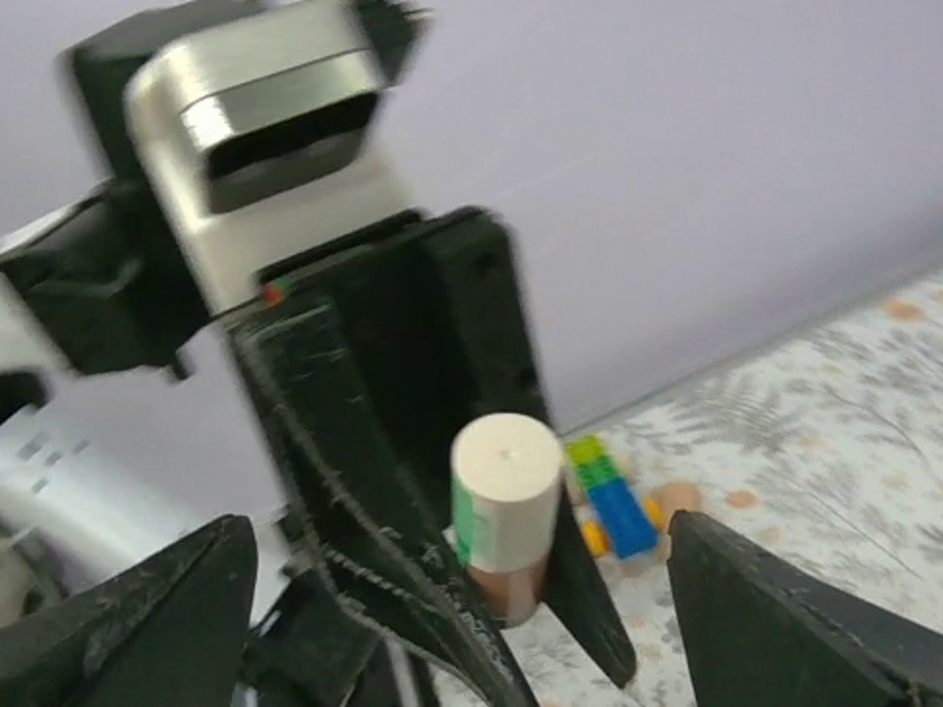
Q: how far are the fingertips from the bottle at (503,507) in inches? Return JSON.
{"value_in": 1.1}
